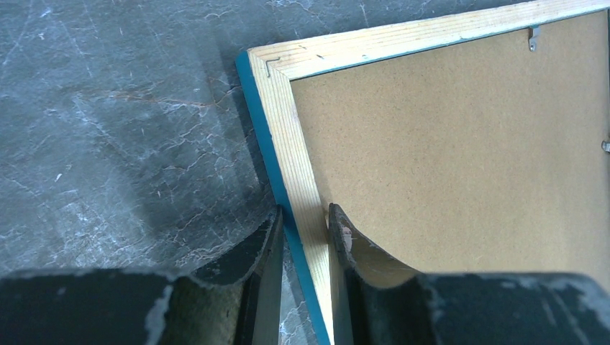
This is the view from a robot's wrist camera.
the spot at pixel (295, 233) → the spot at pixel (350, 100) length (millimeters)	72
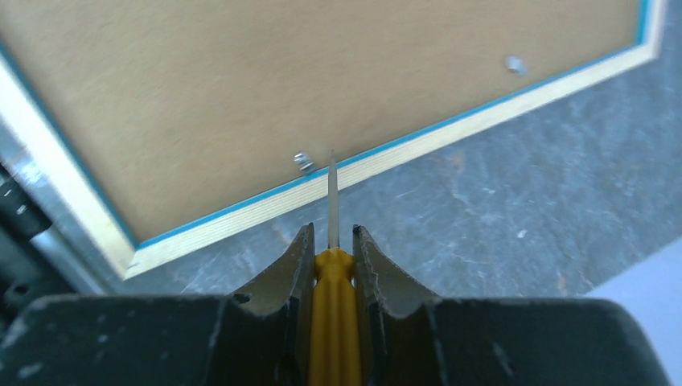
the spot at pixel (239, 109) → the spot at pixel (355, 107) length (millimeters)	72
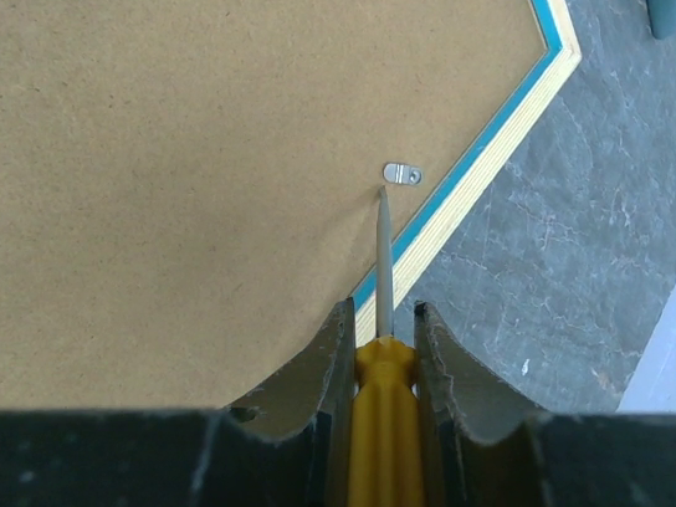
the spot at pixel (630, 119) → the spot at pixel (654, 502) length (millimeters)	401
